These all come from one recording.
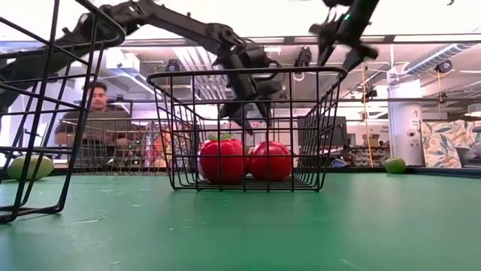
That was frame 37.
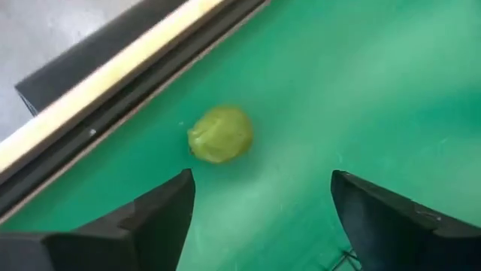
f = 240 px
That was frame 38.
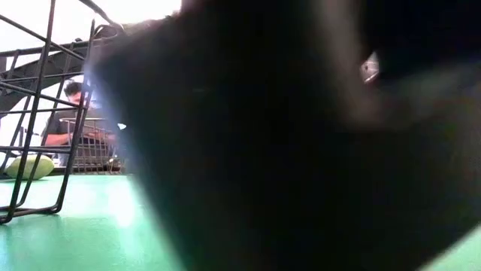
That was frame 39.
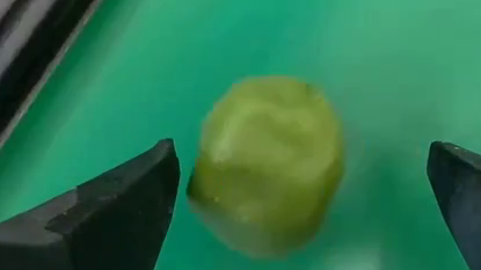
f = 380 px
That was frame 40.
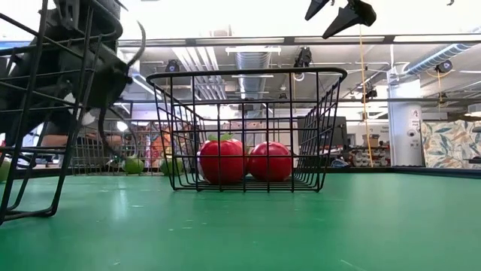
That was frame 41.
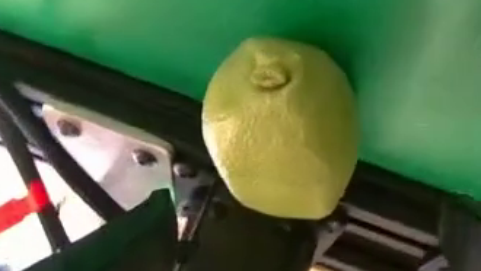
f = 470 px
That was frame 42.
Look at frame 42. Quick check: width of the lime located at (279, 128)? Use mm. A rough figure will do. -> About 43 millimeters across.
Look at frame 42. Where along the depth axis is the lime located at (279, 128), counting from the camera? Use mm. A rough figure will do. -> The depth is 119 millimeters.
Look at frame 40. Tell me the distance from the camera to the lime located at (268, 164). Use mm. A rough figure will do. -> Close to 101 millimeters.
